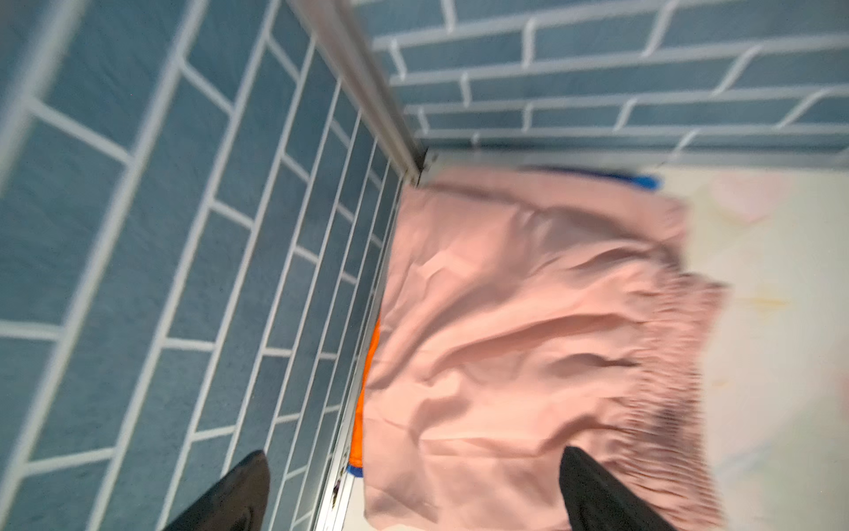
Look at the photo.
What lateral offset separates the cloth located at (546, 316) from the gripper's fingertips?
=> Right 0.10m
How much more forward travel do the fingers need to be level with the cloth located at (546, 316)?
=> 0.12m
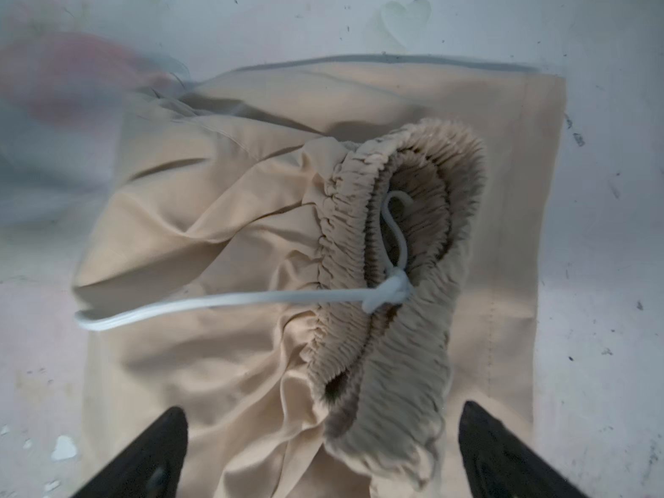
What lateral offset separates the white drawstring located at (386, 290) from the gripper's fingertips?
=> Right 0.03m
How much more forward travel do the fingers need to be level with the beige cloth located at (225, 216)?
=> 0.09m
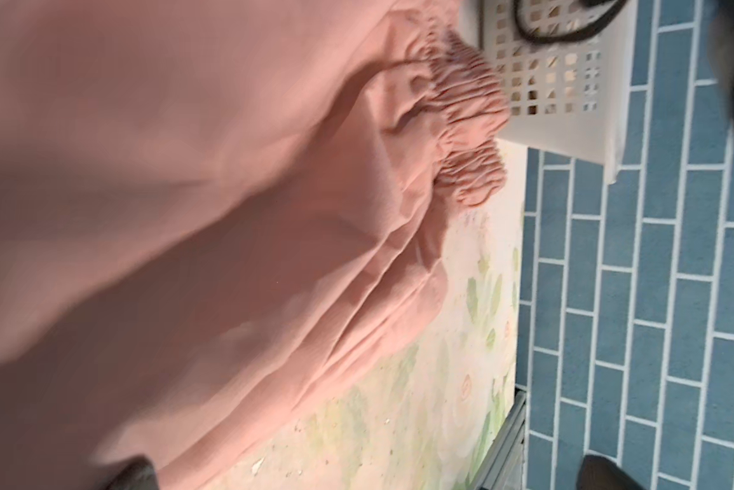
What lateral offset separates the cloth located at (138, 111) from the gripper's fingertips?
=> Left 0.06m
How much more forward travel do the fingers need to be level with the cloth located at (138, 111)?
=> 0.05m
